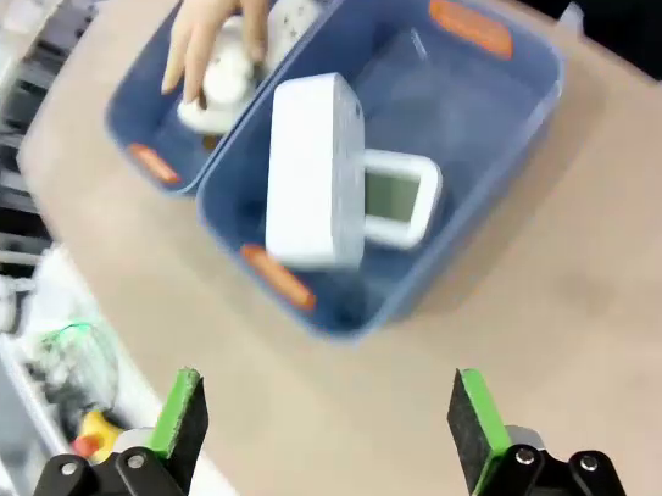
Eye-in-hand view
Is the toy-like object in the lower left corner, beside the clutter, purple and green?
No, the toy-like object in the lower left corner is yellow and red.
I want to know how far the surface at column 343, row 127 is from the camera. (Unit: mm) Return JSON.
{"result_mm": 303}
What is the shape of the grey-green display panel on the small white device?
The display panel is roughly rectangular.
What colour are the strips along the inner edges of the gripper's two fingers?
Bright green
